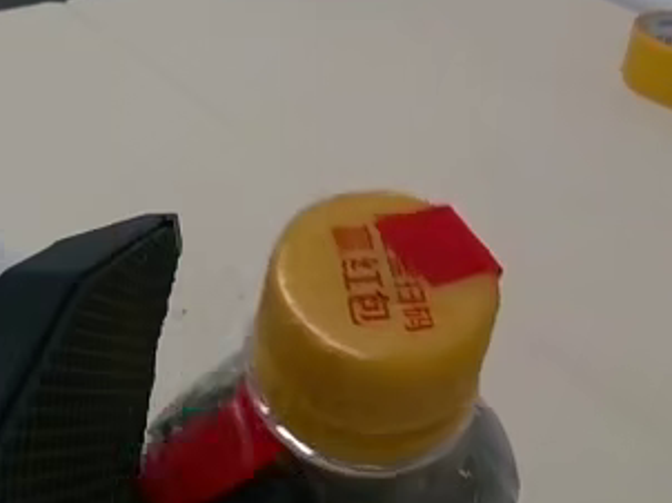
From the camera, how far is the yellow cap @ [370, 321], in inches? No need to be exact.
4 in
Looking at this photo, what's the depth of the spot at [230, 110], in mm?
496 mm
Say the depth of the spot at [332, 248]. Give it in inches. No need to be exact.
4 in
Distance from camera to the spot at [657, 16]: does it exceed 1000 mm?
no
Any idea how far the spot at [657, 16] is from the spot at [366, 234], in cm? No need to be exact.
53 cm
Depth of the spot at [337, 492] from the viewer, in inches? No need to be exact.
4 in
